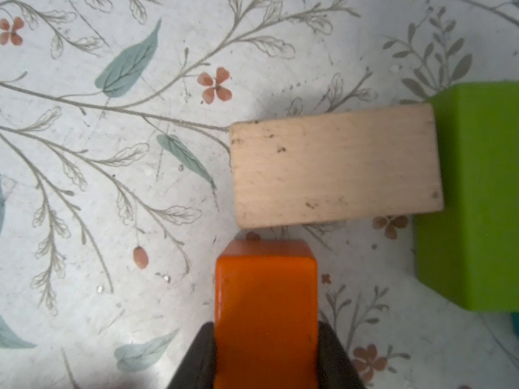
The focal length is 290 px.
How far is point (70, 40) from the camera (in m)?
0.12
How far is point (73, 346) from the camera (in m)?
0.11
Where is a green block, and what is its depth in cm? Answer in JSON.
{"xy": [490, 246], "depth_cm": 8.0}
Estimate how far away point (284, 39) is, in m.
0.12
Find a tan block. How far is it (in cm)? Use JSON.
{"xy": [347, 165], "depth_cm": 8.3}
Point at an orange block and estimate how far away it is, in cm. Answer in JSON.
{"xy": [266, 387], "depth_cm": 7.6}
